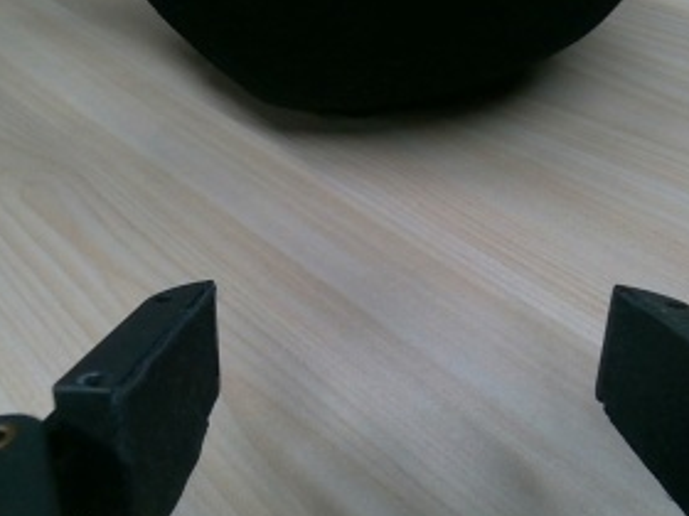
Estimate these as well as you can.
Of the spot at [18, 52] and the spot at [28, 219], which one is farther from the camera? The spot at [18, 52]
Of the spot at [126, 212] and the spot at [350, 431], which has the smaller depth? The spot at [350, 431]
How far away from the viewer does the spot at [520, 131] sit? About 192 mm
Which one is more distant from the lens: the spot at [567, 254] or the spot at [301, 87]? The spot at [301, 87]
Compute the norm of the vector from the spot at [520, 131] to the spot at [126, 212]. About 139 mm
